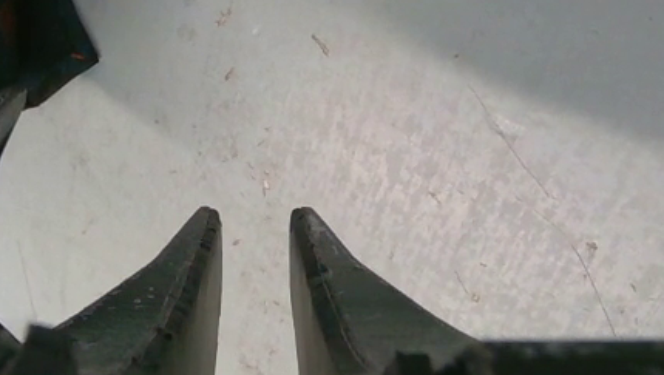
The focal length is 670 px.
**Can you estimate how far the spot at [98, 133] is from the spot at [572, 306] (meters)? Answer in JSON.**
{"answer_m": 0.182}

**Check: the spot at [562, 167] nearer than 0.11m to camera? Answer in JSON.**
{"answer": false}

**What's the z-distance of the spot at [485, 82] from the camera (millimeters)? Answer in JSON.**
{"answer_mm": 172}

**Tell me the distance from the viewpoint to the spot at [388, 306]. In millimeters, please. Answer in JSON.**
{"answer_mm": 91}

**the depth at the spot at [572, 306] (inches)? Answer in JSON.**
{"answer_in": 7.2}

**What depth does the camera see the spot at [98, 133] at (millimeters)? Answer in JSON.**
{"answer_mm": 261}

